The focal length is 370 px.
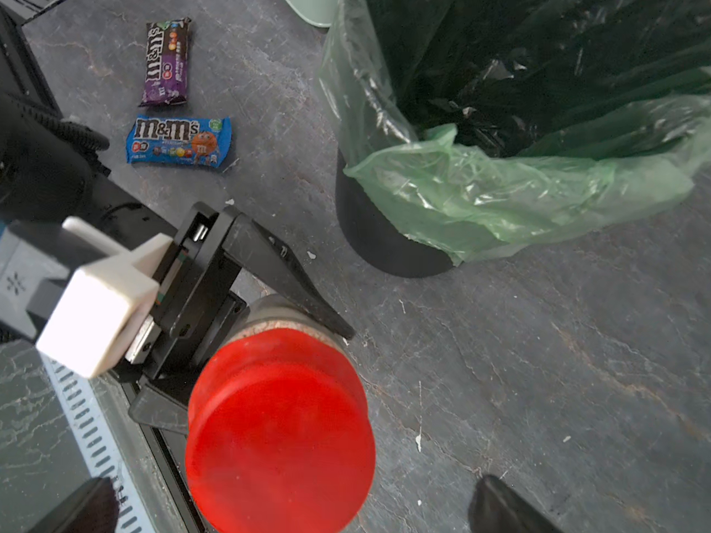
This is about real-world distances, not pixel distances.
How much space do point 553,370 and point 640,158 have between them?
0.288m

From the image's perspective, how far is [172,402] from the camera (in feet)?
0.568

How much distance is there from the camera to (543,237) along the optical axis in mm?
220

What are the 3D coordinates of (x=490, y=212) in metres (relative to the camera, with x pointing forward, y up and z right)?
(0.205, 0.025, 0.066)

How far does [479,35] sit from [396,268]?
20.4cm

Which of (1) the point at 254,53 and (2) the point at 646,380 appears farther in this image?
(1) the point at 254,53

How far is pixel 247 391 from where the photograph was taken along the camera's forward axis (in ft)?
0.366

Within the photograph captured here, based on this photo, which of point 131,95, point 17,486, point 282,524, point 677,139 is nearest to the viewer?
point 282,524

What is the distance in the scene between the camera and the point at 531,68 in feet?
1.080

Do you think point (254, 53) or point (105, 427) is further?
point (254, 53)

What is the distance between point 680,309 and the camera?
0.462m

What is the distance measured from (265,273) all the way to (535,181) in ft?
0.433

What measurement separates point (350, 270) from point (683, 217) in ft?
1.227

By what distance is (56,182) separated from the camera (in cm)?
16.7

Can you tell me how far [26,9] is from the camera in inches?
19.52

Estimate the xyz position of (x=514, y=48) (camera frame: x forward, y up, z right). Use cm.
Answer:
(33.1, 16.2, 12.2)

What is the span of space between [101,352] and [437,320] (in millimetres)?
366

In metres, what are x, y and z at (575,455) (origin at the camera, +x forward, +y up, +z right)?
(0.418, -0.183, 0.220)

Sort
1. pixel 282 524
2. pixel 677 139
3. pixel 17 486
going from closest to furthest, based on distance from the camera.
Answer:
1. pixel 282 524
2. pixel 677 139
3. pixel 17 486

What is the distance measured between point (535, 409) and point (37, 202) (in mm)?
463

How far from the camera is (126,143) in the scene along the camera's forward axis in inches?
16.80

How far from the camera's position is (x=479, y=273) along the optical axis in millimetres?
447

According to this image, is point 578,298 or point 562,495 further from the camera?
point 578,298
